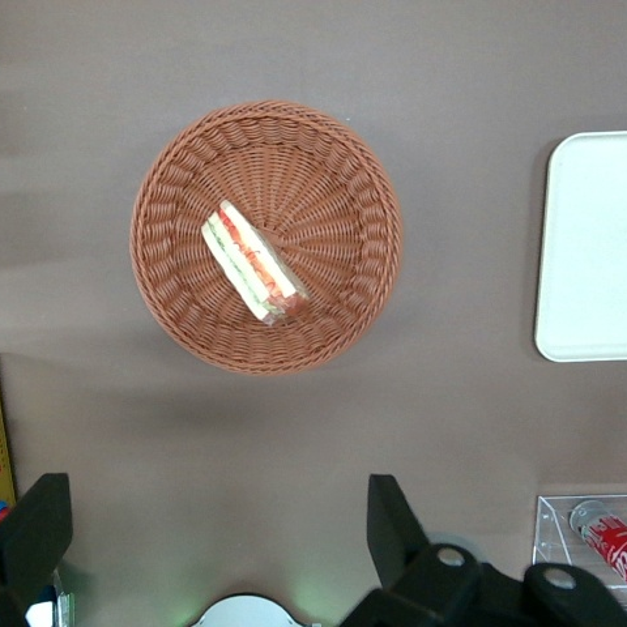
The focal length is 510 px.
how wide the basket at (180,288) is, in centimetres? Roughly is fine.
29 centimetres

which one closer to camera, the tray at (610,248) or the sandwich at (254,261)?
the sandwich

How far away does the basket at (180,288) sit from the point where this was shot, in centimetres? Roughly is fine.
60 centimetres

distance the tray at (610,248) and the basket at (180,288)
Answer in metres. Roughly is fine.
0.51 metres

